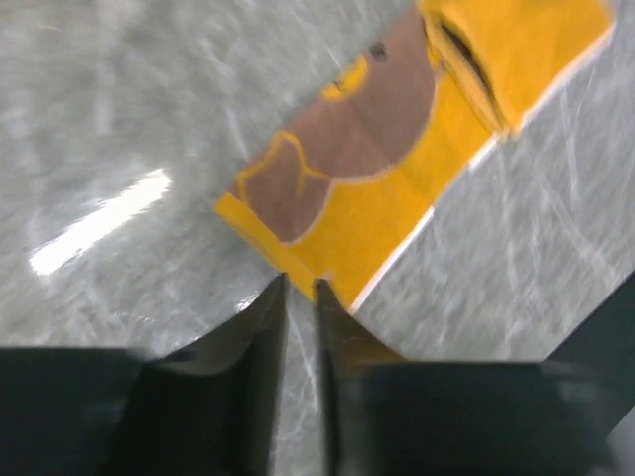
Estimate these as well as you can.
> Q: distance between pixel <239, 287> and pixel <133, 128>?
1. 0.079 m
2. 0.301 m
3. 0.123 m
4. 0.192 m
3. 0.123 m
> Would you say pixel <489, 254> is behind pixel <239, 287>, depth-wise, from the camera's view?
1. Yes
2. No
1. Yes
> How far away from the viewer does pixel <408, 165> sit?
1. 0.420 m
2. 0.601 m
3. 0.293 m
3. 0.293 m
